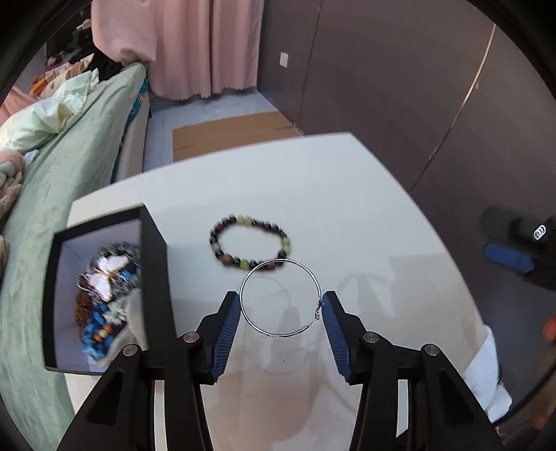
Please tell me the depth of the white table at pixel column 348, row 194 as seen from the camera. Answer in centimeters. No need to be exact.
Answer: 23 centimeters
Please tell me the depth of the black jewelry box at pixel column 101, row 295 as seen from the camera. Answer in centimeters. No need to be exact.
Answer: 11 centimeters
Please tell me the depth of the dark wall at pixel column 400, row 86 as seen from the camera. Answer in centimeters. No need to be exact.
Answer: 43 centimeters
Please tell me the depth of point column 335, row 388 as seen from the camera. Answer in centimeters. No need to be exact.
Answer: 13 centimeters
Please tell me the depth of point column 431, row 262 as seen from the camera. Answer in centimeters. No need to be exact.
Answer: 19 centimeters
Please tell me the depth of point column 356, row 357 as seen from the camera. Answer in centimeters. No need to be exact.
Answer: 7 centimeters
